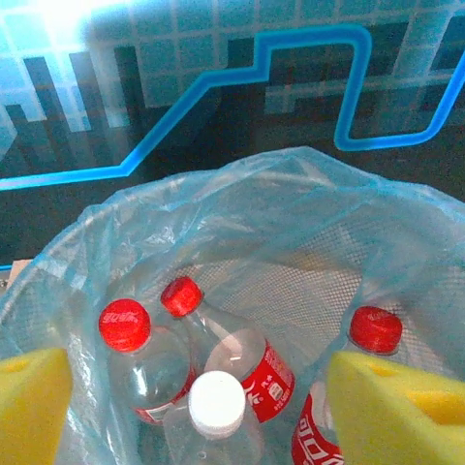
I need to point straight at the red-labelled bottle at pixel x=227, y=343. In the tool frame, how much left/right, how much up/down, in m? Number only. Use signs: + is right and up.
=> (0.023, -0.136)
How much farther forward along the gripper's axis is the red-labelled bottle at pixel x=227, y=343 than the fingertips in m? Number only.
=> 0.153
